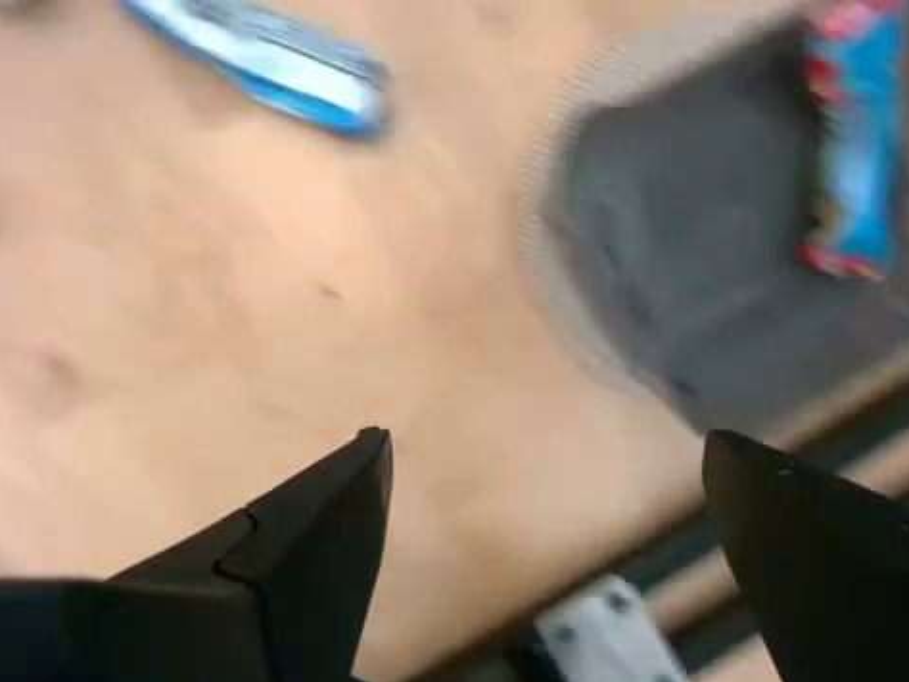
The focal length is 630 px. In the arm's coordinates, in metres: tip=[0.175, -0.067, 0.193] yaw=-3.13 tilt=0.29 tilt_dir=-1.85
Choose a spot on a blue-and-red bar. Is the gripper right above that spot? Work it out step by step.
Blue-and-red bar: pixel (852, 133)
Going straight down, the gripper lands at: (477, 351)
Gap right in the image ≈ 0.165 m
Gap up in the image ≈ 0.100 m
Image right, in the arm's axes = (cos(yaw), sin(yaw)) = (cos(-3.13), sin(-3.13)) = (-1.000, -0.012)
Image up, in the arm's axes = (-sin(yaw), cos(yaw)) = (0.012, -1.000)
Move = gap right · image right + gap up · image up = 0.165 · (-1.000, -0.012) + 0.100 · (0.012, -1.000) = (-0.164, -0.102) m
Target = tip + move = (0.175, -0.067) + (-0.164, -0.102) = (0.011, -0.169) m
Distance to move = √((-0.164)² + (-0.102)²) = 0.193 m
Lined up (within 0.02 m)? 0.193 ≥ 0.02, so no
